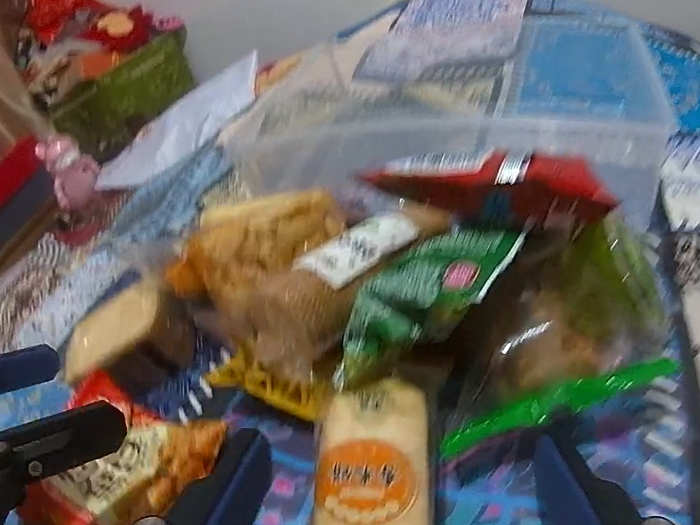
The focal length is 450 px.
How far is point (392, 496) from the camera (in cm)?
12.5
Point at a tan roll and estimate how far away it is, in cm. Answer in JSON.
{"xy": [332, 274], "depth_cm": 17.0}
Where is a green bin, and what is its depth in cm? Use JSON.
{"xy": [120, 84], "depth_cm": 113.7}
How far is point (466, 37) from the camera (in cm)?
42.6
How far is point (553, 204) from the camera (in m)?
0.14
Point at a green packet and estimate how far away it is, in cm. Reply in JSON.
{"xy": [420, 296], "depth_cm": 12.9}
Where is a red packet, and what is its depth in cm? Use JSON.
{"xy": [493, 186], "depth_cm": 14.1}
